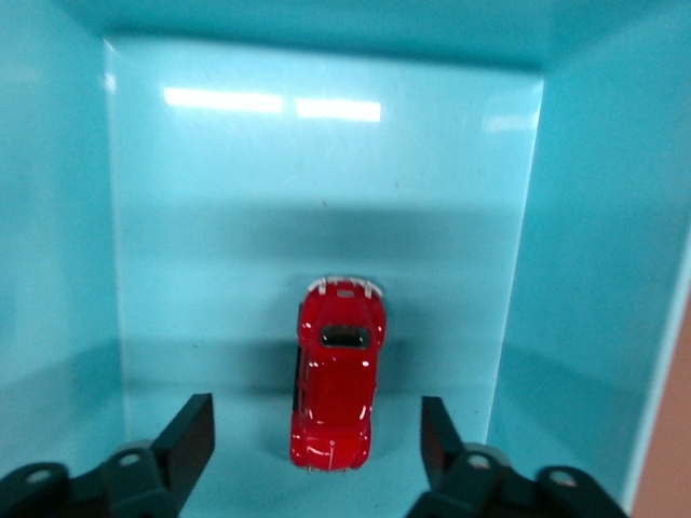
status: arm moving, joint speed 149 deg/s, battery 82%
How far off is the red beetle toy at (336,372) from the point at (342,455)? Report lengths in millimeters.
48 millimetres.
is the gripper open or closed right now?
it's open
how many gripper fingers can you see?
two
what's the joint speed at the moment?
the joint speed is 149 deg/s.
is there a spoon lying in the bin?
no, there's no spoon in there.
